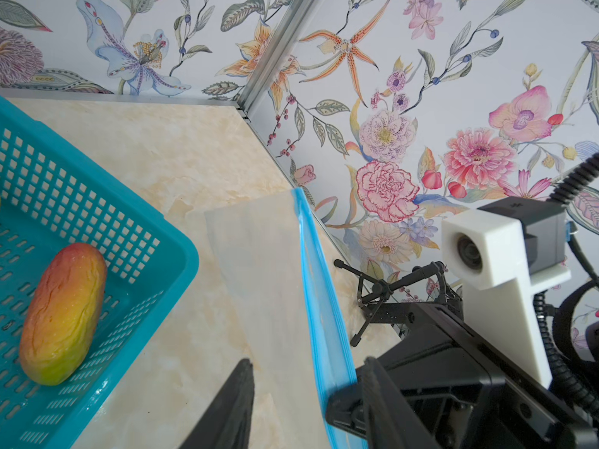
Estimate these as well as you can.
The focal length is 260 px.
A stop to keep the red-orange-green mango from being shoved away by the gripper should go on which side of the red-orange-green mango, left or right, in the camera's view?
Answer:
left
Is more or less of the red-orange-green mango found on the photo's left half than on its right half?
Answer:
more
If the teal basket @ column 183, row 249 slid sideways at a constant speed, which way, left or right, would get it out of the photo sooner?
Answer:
left
